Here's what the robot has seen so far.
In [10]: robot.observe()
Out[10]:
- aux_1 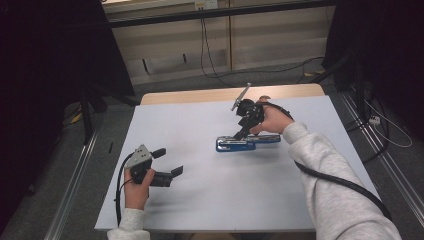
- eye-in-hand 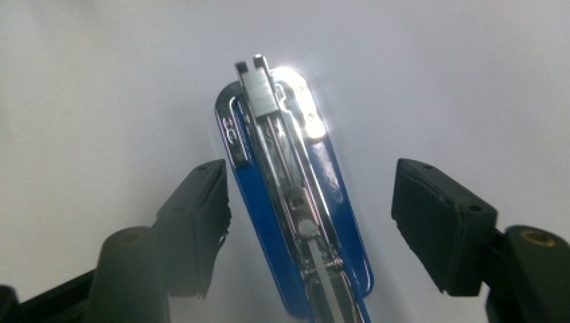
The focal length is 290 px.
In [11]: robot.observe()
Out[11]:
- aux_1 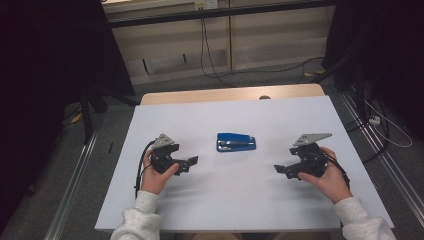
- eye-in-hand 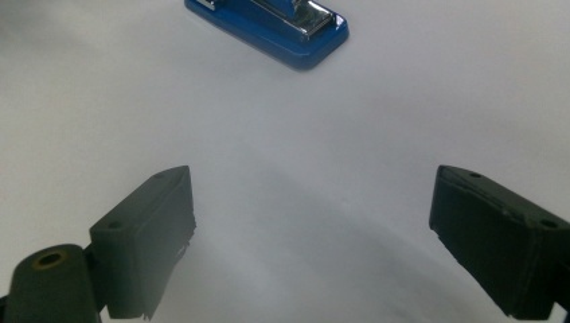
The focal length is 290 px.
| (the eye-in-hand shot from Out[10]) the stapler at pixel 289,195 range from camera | 5.4 in |
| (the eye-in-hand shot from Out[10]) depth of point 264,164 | 5.7 in |
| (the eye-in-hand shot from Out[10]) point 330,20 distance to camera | 7.2 in |
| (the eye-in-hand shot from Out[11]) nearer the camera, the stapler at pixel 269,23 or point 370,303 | point 370,303 |
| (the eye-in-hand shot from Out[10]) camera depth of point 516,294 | 2.1 in |
